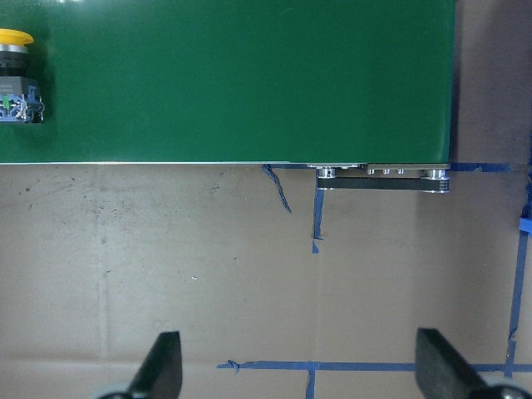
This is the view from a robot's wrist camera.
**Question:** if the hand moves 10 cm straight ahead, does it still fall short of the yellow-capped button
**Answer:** yep

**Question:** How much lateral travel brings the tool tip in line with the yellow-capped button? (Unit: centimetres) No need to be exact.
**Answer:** 23 to the left

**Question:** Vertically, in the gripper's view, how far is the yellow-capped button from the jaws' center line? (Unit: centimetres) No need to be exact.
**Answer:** 18 up

